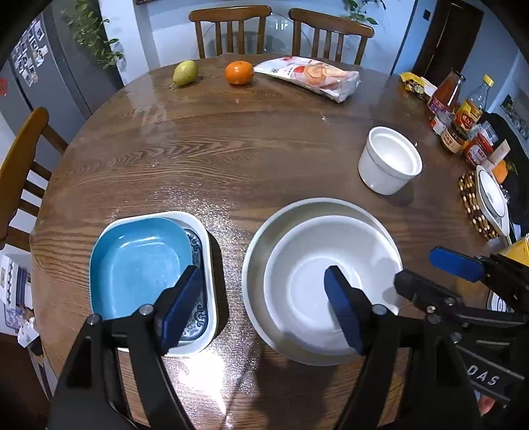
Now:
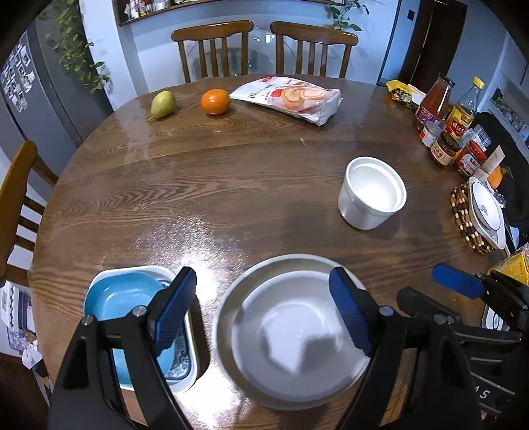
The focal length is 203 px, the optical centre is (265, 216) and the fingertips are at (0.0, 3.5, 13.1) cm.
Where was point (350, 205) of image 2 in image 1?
[371, 166]
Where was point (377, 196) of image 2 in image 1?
[396, 161]
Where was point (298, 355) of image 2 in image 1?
[320, 310]
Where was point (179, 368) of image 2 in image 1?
[194, 325]
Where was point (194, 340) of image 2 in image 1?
[214, 289]
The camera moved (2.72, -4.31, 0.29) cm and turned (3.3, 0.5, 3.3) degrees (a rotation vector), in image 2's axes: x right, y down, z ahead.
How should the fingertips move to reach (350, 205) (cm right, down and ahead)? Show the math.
Same point in image 1: (371, 166)
Lens distortion: too large to triangulate
Depth ≈ 22.9 cm
Right of the camera ≈ 10.1 cm
Down from the camera ≈ -1.3 cm
From the fingertips = (right, down, depth) - fingertips = (10.1, -1.3, 22.9) - (0.0, 3.5, 13.1) = (10.1, -4.8, 9.8) cm
Would the fingertips close on that exact spot? no
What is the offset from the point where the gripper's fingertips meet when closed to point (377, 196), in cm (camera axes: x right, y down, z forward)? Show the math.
Same point in image 1: (396, 161)
Lens distortion: too large to triangulate
Depth ≈ 25.9 cm
Right of the camera ≈ 16.0 cm
Down from the camera ≈ -2.8 cm
From the fingertips = (right, down, depth) - fingertips = (16.0, -2.8, 25.9) - (0.0, 3.5, 13.1) = (16.0, -6.3, 12.8) cm
Would the fingertips close on that exact spot? no
